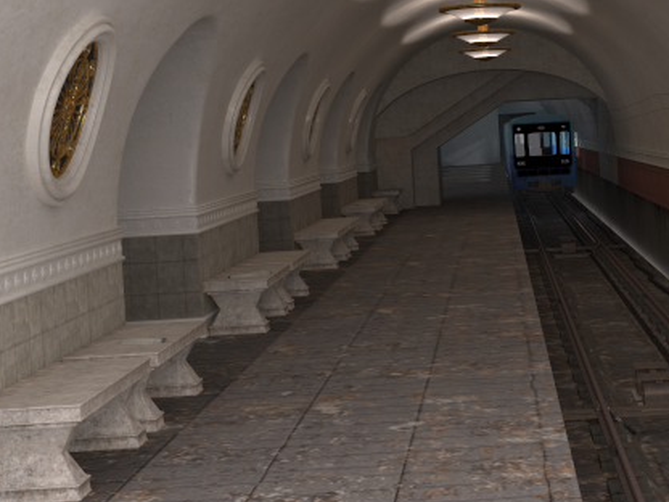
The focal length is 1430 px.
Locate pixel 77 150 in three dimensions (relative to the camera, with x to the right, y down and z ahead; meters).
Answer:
(-1.65, -0.66, 9.54)

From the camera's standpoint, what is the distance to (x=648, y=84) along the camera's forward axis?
22.4 m

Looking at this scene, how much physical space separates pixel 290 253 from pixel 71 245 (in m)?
6.88

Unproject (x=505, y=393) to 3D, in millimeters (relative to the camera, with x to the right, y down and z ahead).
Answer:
(1162, 965, 9711)

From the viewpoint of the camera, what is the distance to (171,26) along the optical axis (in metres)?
10.9

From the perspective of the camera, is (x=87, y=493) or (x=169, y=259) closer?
(x=87, y=493)

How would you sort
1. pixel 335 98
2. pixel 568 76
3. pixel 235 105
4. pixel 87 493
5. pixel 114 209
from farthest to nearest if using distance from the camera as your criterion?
1. pixel 568 76
2. pixel 335 98
3. pixel 235 105
4. pixel 114 209
5. pixel 87 493

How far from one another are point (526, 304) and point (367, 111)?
17123 mm

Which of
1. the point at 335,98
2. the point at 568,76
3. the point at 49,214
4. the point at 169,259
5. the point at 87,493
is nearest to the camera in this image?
the point at 87,493

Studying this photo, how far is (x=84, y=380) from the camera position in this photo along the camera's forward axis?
8.42 metres

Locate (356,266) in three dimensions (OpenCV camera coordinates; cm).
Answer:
(31, 20, 1979)

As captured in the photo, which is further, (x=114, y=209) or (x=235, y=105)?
(x=235, y=105)

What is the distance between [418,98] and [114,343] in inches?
917

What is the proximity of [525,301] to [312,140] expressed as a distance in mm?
7509

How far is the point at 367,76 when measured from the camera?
26189mm

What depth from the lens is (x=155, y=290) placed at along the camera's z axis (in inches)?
538

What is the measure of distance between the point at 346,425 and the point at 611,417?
4688 millimetres

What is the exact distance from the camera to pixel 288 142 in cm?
1942

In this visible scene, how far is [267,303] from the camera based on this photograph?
48.9 feet

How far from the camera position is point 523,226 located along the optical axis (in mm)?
39677

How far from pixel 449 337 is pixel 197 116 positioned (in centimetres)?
313

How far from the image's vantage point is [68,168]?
30.9ft

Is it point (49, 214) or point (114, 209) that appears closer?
point (49, 214)
